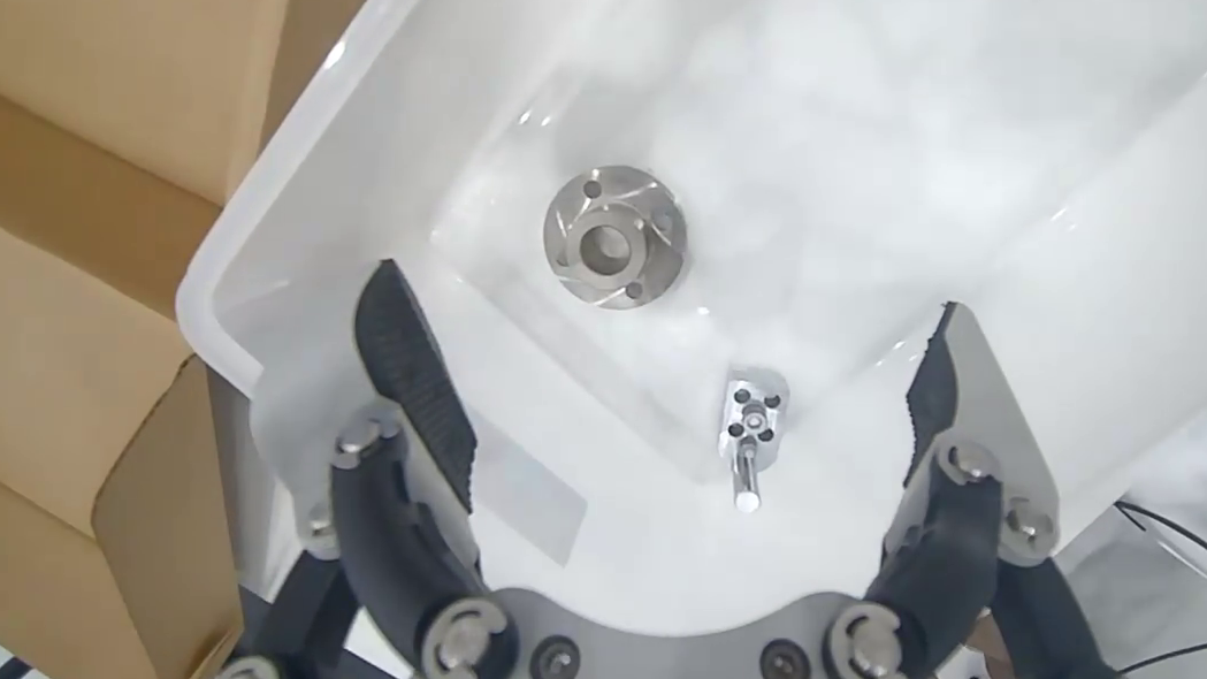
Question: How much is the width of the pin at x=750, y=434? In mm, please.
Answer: Close to 26 millimeters.

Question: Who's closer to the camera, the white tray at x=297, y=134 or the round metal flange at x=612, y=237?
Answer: It looks like the white tray is nearer.

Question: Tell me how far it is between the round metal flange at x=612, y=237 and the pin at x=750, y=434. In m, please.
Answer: Best guess: 0.102 meters.

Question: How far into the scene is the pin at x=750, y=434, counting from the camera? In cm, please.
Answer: Somewhere near 23.2 centimeters.

